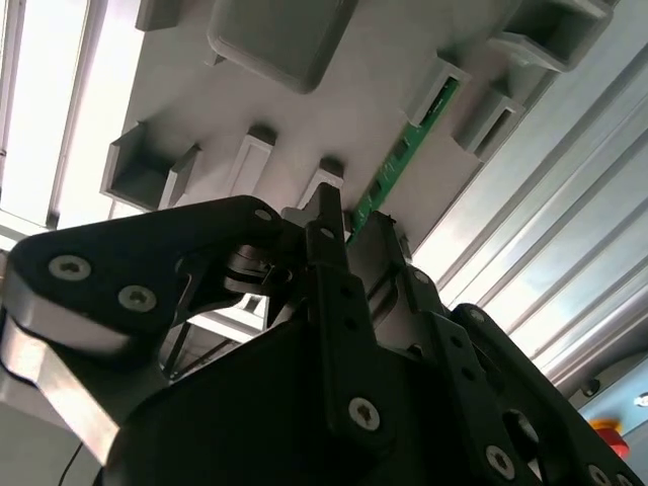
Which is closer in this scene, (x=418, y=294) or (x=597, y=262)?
(x=418, y=294)

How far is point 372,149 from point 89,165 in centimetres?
18.7

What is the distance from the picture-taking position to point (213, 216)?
0.103 m

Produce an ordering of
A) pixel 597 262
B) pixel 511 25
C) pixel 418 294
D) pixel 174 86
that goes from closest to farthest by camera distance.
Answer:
pixel 418 294 < pixel 511 25 < pixel 174 86 < pixel 597 262

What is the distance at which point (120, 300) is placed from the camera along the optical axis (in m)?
0.070

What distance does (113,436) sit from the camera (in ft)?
0.203

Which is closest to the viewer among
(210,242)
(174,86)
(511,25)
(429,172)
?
(210,242)

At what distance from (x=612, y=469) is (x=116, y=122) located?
280mm

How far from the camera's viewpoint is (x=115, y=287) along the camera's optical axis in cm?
7.2

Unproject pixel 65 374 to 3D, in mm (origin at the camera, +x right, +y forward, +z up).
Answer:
(-43, 67, -23)

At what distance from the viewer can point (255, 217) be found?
11.1 cm

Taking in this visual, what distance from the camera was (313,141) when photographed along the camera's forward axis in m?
0.245

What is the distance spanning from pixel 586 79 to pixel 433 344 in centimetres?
22.1

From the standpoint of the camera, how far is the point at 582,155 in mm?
253

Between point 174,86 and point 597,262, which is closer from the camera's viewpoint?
point 174,86

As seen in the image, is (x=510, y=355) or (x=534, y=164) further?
(x=534, y=164)

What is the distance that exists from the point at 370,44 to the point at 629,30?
0.142 m

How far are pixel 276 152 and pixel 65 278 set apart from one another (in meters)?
0.190

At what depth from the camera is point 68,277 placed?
0.228 ft

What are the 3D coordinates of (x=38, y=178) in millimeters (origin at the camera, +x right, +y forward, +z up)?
(-194, 272, 42)

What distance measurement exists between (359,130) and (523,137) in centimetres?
10.3

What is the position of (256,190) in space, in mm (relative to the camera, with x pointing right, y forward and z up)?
(-43, 262, 32)

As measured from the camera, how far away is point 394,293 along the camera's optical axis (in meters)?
0.122
